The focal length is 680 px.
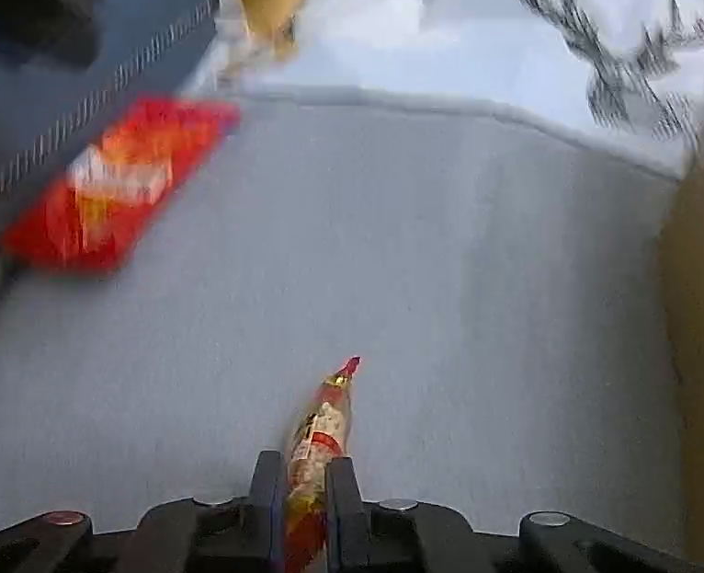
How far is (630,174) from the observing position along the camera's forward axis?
32.1 centimetres

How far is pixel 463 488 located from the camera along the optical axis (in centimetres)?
20.2

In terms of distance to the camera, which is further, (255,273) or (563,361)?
(255,273)

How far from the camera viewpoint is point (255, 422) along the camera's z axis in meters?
0.221

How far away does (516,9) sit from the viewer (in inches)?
17.43

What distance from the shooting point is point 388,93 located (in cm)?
36.1

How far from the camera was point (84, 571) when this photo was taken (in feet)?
0.253

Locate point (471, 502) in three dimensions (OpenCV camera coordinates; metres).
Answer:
(0.037, 0.064, 0.199)

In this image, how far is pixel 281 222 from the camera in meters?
0.297

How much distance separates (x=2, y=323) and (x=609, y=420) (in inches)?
9.24

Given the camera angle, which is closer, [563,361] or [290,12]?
[563,361]

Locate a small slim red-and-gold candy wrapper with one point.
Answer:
(325, 429)

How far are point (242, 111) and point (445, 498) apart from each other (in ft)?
0.815

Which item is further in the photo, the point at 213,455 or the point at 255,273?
the point at 255,273

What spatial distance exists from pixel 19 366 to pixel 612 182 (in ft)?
0.904

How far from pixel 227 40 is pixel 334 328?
29.1 cm

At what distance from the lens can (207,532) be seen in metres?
0.094

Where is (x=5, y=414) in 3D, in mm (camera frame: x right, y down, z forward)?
(-123, 45, 221)
